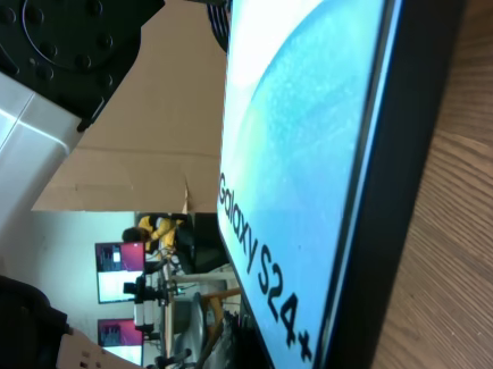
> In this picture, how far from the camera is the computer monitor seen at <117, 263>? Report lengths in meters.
3.309 meters.
